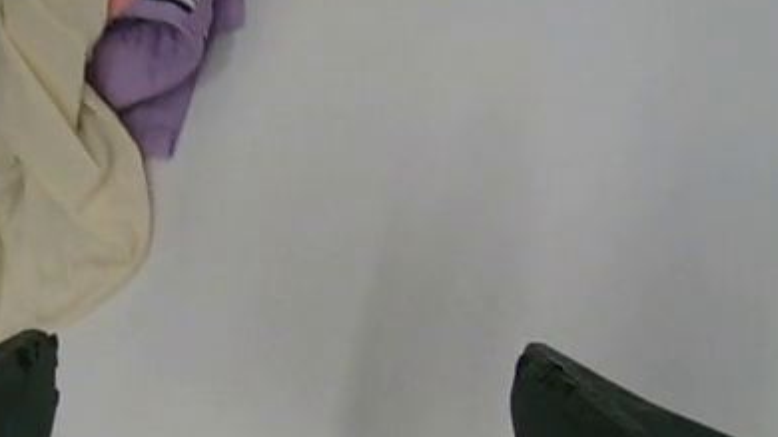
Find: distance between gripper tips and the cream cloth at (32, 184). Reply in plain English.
approx 306 mm
